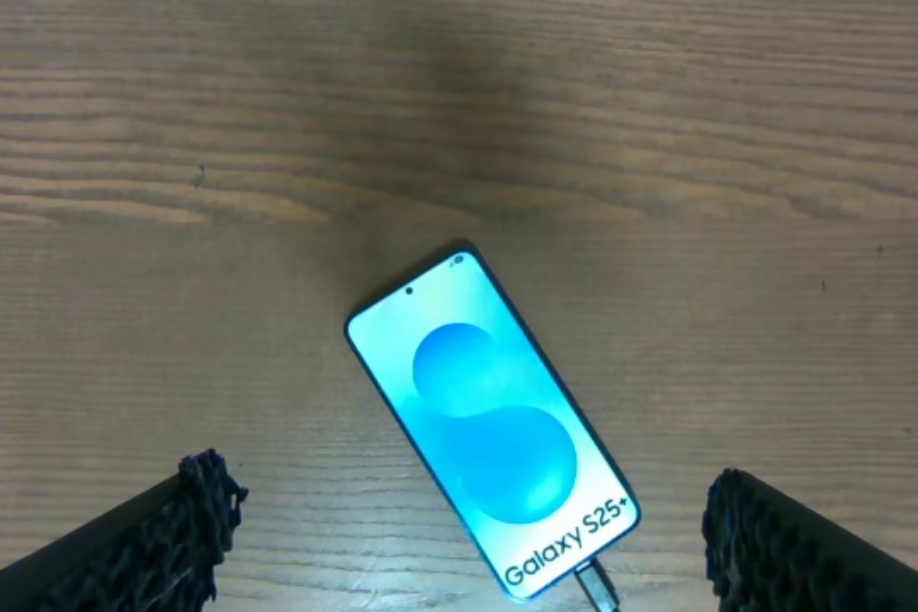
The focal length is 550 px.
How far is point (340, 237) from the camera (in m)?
0.28
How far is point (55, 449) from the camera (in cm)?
25.6
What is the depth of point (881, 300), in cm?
28.8
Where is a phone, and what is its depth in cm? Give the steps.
Position in the image: (517, 459)
Opposite edges: (425, 462), (557, 377)
Size in the image = √((557 − 425)² + (462 − 377)²) = 157 px
Physical size ≈ 7.3 cm
Distance from the camera = focal length × physical size / size in the image = 550 × 7.3 / 157 = 25.6 cm
